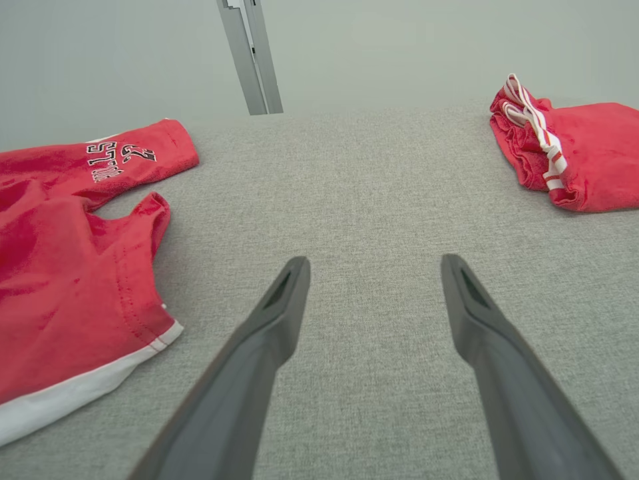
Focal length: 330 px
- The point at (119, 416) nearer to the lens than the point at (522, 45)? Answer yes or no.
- Yes.
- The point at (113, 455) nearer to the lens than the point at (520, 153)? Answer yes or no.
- Yes.
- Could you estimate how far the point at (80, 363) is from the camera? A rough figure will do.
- Roughly 0.17m.
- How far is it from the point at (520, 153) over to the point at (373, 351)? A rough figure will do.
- Roughly 0.22m.
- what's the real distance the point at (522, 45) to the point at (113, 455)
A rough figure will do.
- Roughly 0.86m.
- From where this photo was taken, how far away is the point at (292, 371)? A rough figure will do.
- Roughly 0.17m.
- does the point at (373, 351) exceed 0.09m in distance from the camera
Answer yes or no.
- Yes.
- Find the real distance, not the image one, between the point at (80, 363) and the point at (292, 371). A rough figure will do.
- Roughly 0.10m.
